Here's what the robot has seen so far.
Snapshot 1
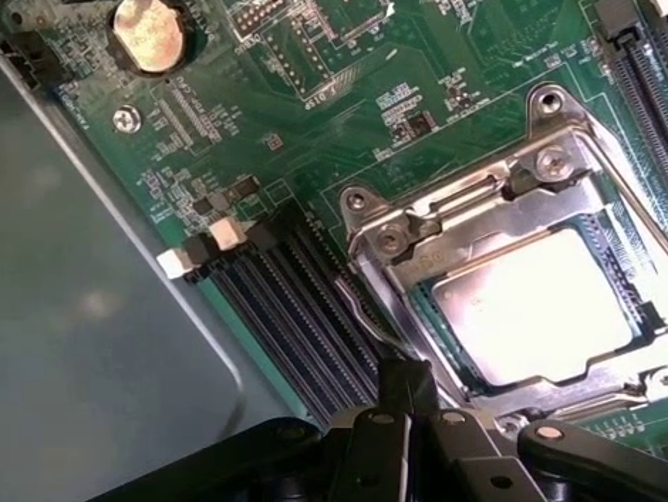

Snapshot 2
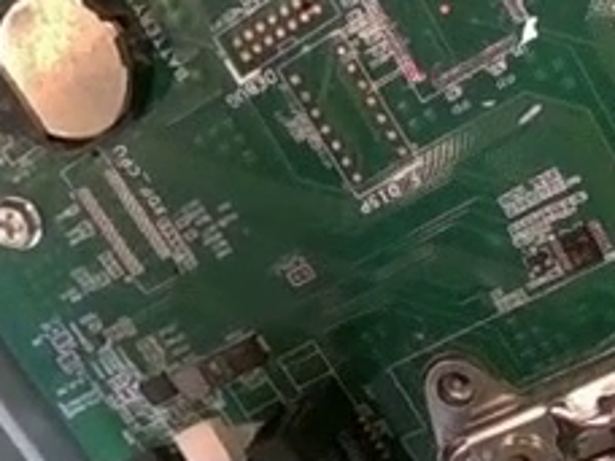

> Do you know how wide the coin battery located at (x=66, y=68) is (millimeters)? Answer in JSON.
{"result_mm": 21}
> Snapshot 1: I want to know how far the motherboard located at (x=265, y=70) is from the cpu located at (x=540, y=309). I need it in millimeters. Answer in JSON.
{"result_mm": 96}
